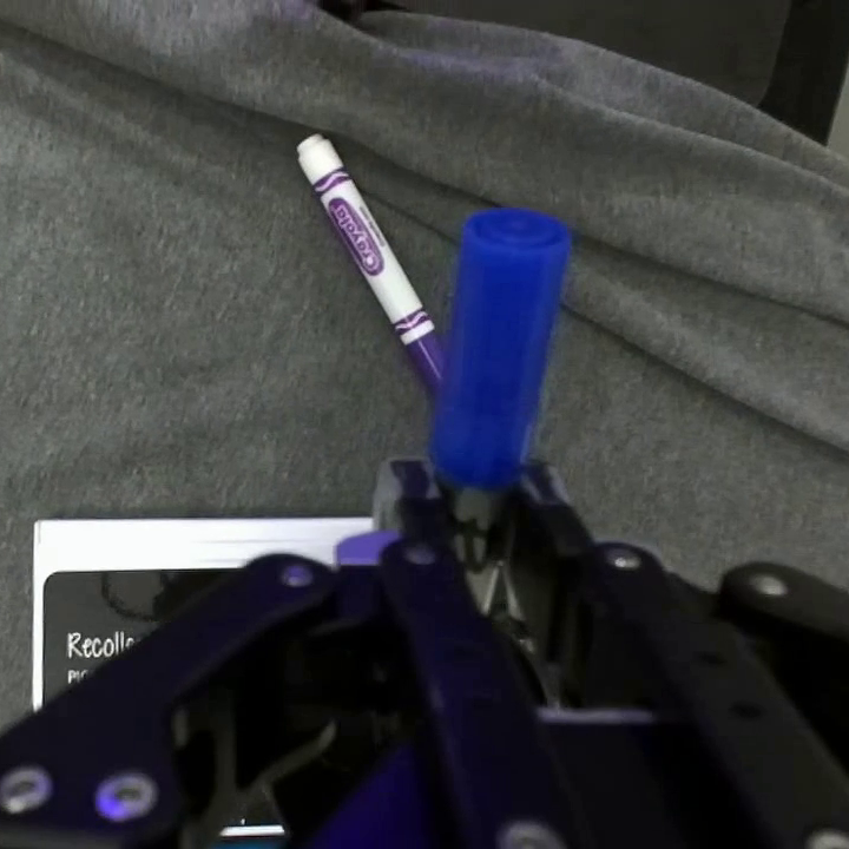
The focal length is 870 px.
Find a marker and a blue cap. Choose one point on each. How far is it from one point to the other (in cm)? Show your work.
Marker: at (376, 263), depth ≈ 35.4 cm
Blue cap: at (518, 239), depth ≈ 14.2 cm
Difference across the image ≈ 3.8 cm
Depth difference = 35.4 - 14.2 = 21.2 cm
Total distance = sqrt(difference across the image^2 + depth difference^2) = sqrt(3.8^2 + 21.2^2) = 21.5 cm
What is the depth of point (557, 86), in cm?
35.0
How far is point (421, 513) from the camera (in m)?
0.14
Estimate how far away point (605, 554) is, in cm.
13.1
